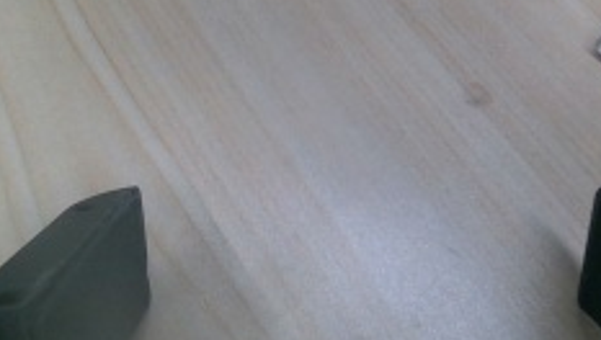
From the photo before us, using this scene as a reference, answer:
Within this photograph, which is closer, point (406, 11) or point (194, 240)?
point (194, 240)

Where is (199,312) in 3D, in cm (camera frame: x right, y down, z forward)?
(-1.8, 2.6, 10.1)

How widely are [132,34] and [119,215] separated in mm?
66

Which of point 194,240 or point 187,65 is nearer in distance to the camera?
point 194,240

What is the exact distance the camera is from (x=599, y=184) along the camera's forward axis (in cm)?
11.1

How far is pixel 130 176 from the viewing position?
0.115m

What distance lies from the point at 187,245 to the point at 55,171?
33 mm

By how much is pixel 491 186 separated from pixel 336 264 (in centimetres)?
3.5

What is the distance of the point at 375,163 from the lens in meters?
0.114

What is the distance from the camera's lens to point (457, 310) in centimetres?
10.0

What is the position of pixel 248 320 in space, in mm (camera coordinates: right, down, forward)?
(-9, 27, 100)

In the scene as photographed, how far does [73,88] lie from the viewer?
0.414 ft

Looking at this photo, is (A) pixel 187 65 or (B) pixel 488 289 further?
(A) pixel 187 65

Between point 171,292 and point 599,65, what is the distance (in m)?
0.104

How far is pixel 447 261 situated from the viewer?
104mm

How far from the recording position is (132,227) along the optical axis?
0.084 meters

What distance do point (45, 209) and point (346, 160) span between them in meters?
0.061

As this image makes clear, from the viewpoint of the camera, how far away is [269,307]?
3.99 inches

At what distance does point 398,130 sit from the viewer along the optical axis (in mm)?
118

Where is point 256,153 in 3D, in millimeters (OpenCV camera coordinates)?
(-9, -3, 117)

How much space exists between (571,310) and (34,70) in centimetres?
12.3
